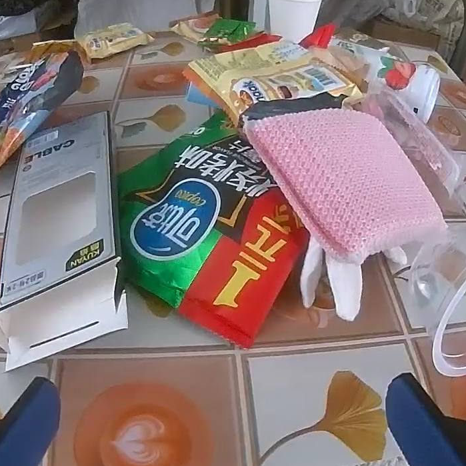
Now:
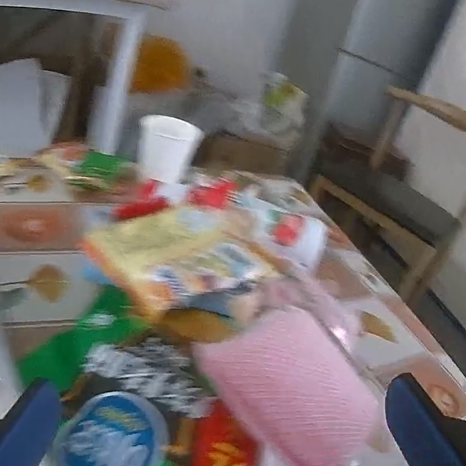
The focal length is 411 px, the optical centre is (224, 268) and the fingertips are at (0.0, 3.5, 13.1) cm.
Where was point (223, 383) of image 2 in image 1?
[264, 153]
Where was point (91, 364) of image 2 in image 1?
[180, 161]
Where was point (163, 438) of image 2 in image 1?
[216, 210]
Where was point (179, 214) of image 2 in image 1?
[277, 47]
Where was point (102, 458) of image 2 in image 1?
[165, 229]
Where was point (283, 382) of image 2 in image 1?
[315, 150]
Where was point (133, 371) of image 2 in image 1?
[211, 163]
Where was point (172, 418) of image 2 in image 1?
[231, 196]
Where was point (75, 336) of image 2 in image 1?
[174, 145]
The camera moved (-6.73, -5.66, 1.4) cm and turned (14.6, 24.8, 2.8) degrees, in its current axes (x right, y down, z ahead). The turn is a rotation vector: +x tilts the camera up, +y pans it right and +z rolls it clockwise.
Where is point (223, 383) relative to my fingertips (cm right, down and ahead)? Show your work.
Match in image 1: (264, 153)
Lens distortion: small
Corrected for the turn = (264, 153) rotated by (-14.6, -24.8, -2.8) degrees = (78, 262)
Shift in x = 78 - 223 = -145 px
Pixels from centre = 78 - 224 = -146 px
Depth = (focal length * move right - pixels from centre * move ahead) / shift = (411 * (-6.73) - (-146) * 1.4) / (-145) = (-2766.03 - (-204.4)) / (-145) = -2561.63 / (-145) = 17.7 cm
Right of the camera ≈ 0.0 cm
Down from the camera ≈ 5.1 cm
Offset = (right, down, depth) - fingertips = (0.0, 5.1, 17.7) - (0.0, 3.5, 13.1) = (0.0, 1.6, 4.6) cm
Would closing now pinch that exact spot? no
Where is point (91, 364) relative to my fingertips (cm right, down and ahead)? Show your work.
Match in image 1: (180, 161)
Lens distortion: small
Corrected for the turn = (180, 161) rotated by (-14.6, -24.8, -2.8) degrees = (-21, 269)
Shift in x = -21 - 91 = -112 px
Pixels from centre = -21 - 224 = -245 px
Depth = (focal length * move right - pixels from centre * move ahead) / shift = (411 * (-6.73) - (-245) * 1.4) / (-112) = (-2766.03 - (-343)) / (-112) = -2423.03 / (-112) = 21.6 cm
Right of the camera ≈ -7.5 cm
Down from the camera ≈ 5.4 cm
Offset = (right, down, depth) - fingertips = (-7.5, 5.4, 21.6) - (0.0, 3.5, 13.1) = (-7.5, 1.9, 8.5) cm
Would closing now pinch that exact spot? no
